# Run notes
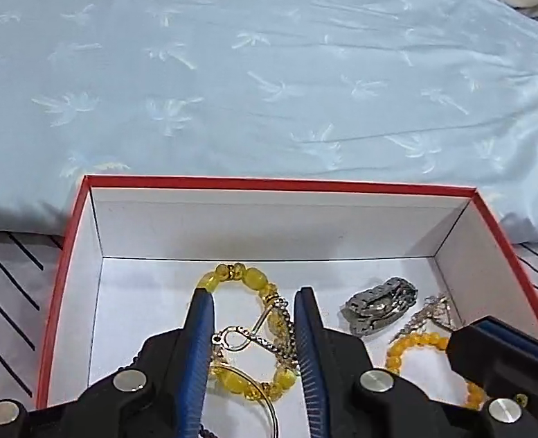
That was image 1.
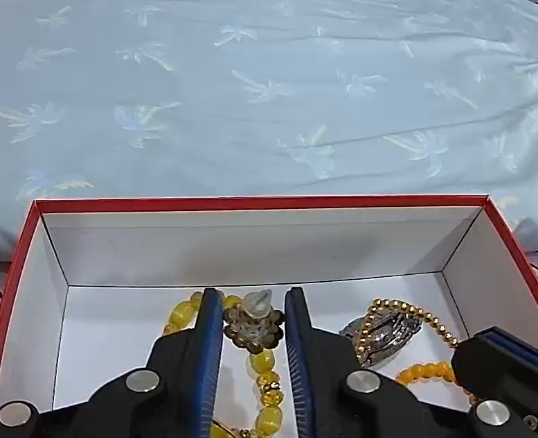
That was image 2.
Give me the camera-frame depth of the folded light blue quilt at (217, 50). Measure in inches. Measured from the camera, the folded light blue quilt at (217, 50) is 13.2 inches away.
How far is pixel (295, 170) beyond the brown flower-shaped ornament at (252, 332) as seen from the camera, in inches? Along the depth axis, pixel (295, 170) lies beyond the brown flower-shaped ornament at (252, 332) by 4.9 inches.
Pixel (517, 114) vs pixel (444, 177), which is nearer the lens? Looking at pixel (517, 114) and pixel (444, 177), what sits nearer the lens is pixel (444, 177).
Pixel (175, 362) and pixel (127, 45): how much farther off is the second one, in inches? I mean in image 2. The depth gap between pixel (175, 362) and the farther pixel (127, 45) is 9.1 inches.
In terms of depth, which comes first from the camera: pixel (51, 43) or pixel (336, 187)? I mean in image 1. Looking at pixel (51, 43) and pixel (336, 187), the camera sits closer to pixel (336, 187).
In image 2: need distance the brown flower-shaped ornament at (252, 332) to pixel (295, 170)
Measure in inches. Measured in 3D, the distance from the brown flower-shaped ornament at (252, 332) to pixel (295, 170) is 5.5 inches.
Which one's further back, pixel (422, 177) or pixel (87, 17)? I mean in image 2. Measured from the camera, the farther of pixel (422, 177) and pixel (87, 17) is pixel (87, 17).
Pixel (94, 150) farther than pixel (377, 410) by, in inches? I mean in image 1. Subtracting the depth of pixel (377, 410) from that of pixel (94, 150) gives 6.9 inches.
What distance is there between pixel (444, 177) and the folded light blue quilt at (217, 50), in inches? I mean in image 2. Going straight from pixel (444, 177) to the folded light blue quilt at (217, 50) covers 8.2 inches.
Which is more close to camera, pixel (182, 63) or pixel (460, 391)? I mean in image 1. Out of pixel (182, 63) and pixel (460, 391), closest to the camera is pixel (460, 391).
